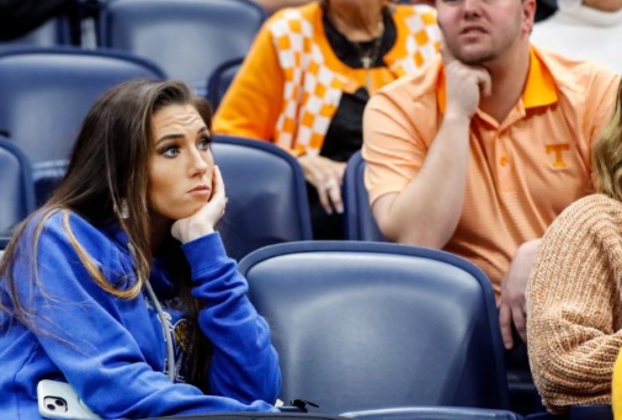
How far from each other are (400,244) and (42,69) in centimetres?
251

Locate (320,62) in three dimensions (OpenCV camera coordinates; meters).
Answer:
(0.02, -0.37, 8.43)

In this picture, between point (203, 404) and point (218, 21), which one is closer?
point (203, 404)

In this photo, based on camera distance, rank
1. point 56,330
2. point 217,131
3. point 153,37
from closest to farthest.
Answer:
point 56,330
point 217,131
point 153,37

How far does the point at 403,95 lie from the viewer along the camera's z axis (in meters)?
7.25

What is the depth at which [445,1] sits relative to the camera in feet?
23.6

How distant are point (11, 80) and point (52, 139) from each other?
19 cm

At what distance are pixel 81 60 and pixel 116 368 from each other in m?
3.76

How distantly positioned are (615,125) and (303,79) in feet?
7.67

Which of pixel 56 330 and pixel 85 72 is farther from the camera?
pixel 85 72

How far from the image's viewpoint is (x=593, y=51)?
28.2 ft

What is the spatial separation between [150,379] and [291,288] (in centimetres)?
98

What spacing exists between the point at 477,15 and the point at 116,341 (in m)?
2.05

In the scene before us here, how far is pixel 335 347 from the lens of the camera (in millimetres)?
6118

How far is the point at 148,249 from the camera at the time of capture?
565 cm

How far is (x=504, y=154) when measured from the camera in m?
7.13

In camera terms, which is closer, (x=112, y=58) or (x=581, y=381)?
(x=581, y=381)

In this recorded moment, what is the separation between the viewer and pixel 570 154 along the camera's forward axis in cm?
717

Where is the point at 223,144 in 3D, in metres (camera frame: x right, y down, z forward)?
(-0.20, -0.15, 7.44)

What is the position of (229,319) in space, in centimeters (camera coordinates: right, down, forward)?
(-14, 18, 556)

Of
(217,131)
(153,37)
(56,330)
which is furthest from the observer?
(153,37)

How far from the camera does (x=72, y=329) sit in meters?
5.21

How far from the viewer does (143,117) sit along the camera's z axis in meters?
5.68
